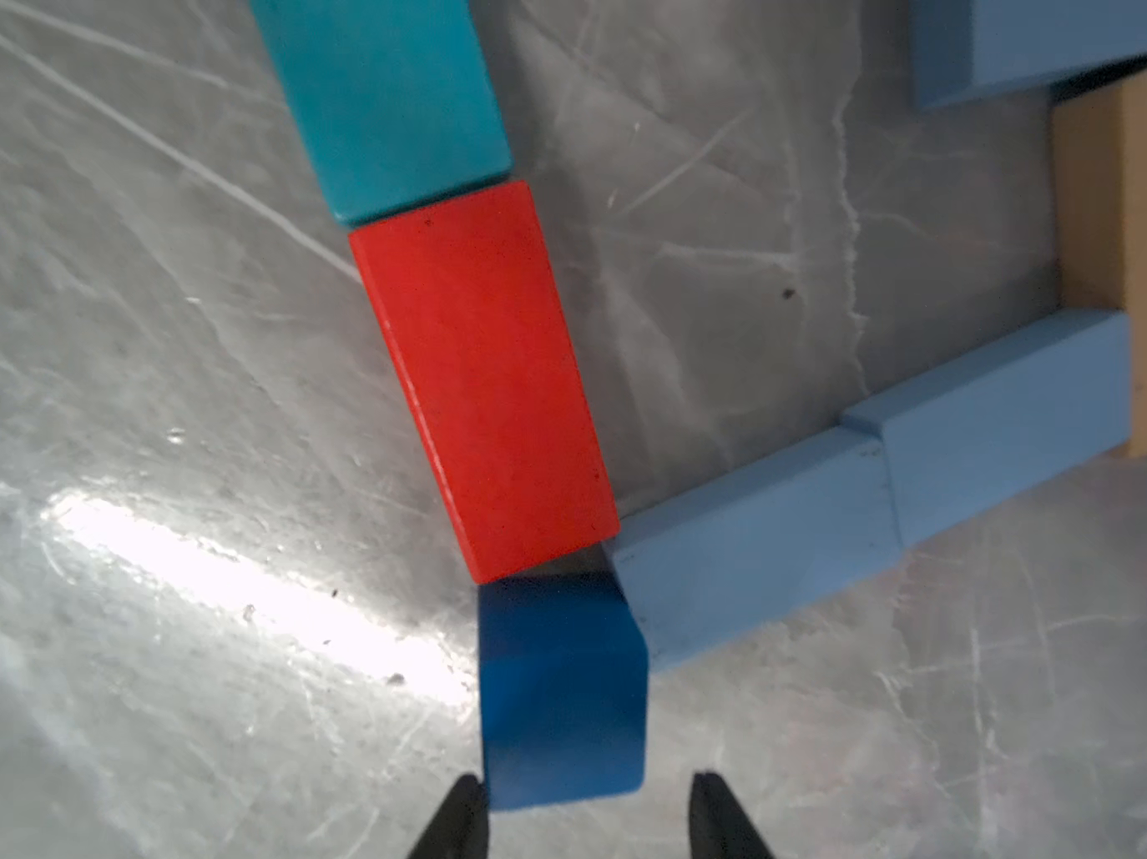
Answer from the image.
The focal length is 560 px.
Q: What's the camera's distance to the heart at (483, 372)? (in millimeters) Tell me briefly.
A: The heart at (483, 372) is at a depth of 95 millimeters.
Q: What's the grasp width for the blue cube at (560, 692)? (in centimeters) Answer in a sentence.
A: The true width of the blue cube at (560, 692) is 2.9 centimeters.
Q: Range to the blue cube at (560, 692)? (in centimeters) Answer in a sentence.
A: From the lens, the blue cube at (560, 692) is about 9.5 centimeters away.
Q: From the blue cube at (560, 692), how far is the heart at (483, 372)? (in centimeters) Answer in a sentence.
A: The vector from the blue cube at (560, 692) to the heart at (483, 372) has a length of 5.2 centimeters.
